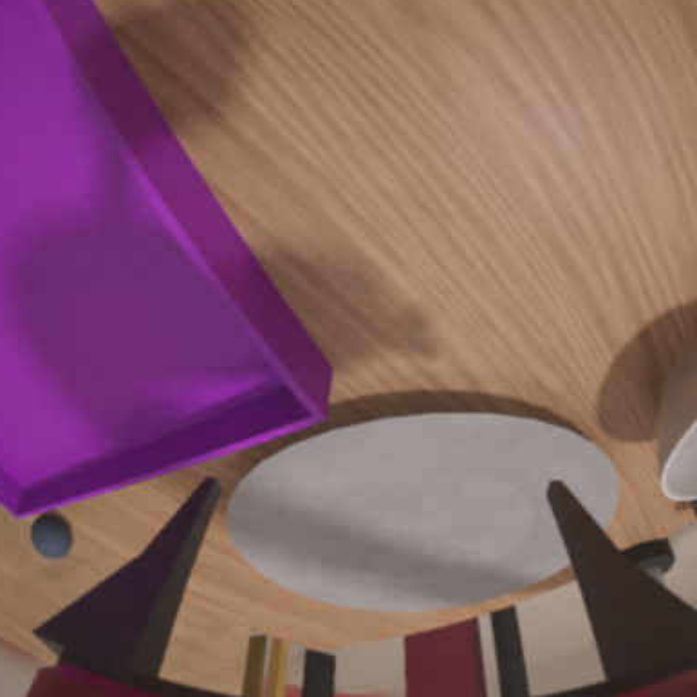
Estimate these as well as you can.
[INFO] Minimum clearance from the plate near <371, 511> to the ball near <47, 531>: 17 centimeters
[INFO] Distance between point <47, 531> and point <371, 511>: 27 centimeters
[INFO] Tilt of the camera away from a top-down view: 36°
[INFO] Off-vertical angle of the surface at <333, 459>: 82°
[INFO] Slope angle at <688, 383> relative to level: 62°
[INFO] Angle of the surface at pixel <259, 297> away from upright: 0°
